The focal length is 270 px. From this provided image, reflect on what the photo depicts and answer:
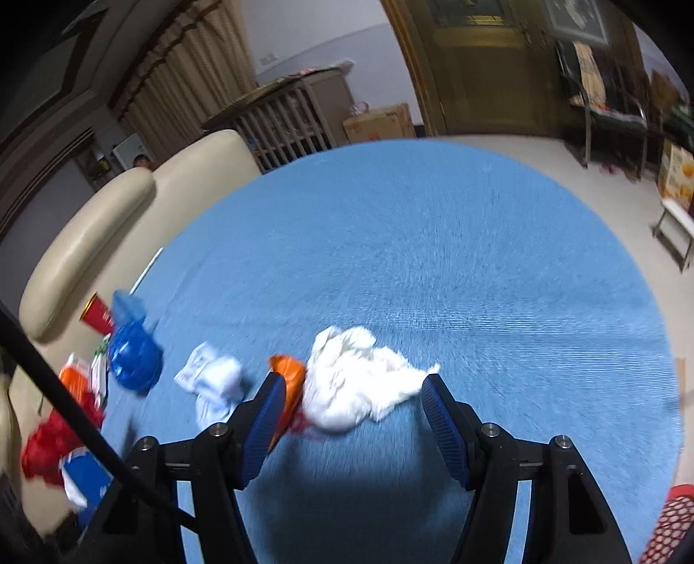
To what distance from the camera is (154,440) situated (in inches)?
2.46

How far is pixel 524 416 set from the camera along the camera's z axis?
4.52 inches

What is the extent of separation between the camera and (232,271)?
315mm

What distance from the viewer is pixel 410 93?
168.2cm

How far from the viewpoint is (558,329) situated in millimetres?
134

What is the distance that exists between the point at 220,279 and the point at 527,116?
8.285 feet

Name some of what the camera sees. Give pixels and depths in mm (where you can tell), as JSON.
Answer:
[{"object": "blue plastic bag", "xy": [132, 358], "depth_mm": 211}, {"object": "orange wrapper", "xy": [289, 375]}, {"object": "red mesh basket", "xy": [670, 529]}, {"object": "light blue wad", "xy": [213, 382], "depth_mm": 157}, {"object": "crumpled white tissue", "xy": [360, 382], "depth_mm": 134}]

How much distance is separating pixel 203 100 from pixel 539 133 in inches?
137.19

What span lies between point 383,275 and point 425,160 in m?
0.235

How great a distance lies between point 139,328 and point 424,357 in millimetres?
300

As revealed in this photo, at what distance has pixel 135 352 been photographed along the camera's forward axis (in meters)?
0.215

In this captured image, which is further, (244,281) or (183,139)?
(183,139)

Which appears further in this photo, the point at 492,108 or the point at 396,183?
the point at 492,108

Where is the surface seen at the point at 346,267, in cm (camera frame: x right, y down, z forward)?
(-0.3, -3.4, 24.1)

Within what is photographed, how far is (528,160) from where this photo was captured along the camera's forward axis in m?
1.338

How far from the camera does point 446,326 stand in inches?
6.65

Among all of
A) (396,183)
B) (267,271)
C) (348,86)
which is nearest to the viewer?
(267,271)

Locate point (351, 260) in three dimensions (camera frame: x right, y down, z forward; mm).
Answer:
(2, -42, 245)
